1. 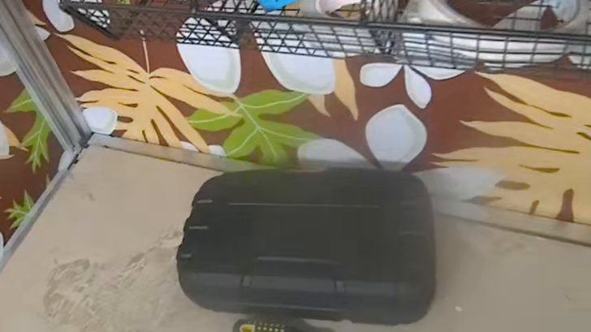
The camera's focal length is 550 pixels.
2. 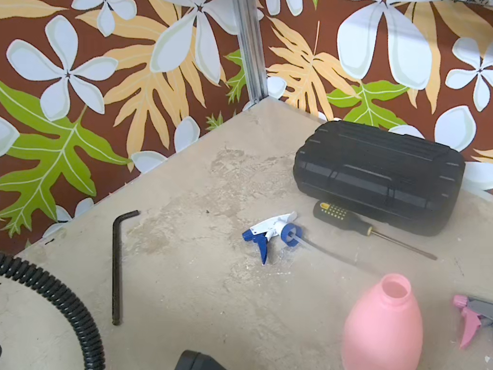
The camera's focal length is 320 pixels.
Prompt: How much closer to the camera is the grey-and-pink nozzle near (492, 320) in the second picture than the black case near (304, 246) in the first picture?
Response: 14.2 centimetres.

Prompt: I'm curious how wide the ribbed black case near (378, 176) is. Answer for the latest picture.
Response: 14.1 centimetres.

